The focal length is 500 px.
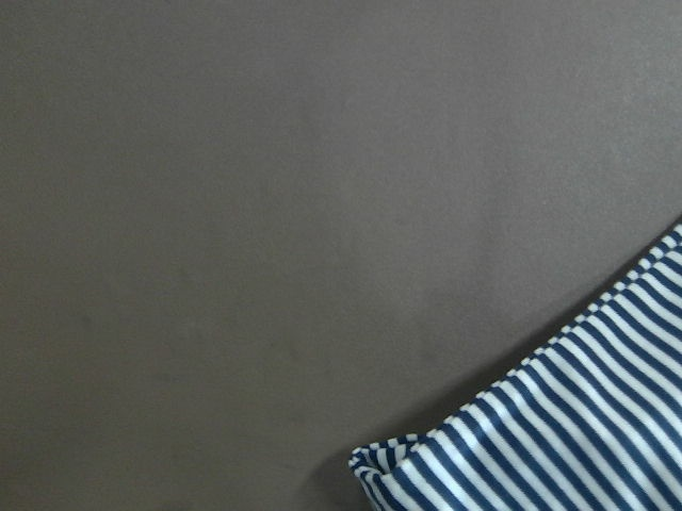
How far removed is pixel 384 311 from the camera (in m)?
0.168

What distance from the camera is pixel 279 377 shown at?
0.166m

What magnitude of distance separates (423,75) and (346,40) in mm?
29

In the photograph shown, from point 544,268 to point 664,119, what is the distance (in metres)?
0.069

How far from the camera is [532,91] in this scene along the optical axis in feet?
0.569

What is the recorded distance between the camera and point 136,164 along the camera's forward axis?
167mm

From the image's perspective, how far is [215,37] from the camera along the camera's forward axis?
0.559 feet

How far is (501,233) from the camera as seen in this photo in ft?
0.560

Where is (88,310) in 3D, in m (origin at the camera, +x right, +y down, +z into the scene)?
(-0.084, 0.017, 0.165)

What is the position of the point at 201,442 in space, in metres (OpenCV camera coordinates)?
(-0.046, 0.061, 0.164)

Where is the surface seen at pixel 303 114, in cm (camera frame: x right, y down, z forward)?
(-1.3, -4.9, 17.0)

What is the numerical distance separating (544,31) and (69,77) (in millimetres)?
165

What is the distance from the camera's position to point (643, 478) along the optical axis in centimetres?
15.0

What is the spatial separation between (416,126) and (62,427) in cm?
15.5

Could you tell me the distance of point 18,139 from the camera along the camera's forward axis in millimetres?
166

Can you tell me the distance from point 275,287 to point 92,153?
0.252ft

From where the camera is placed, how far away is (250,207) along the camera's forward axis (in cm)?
16.8

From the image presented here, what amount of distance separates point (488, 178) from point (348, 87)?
0.189 feet
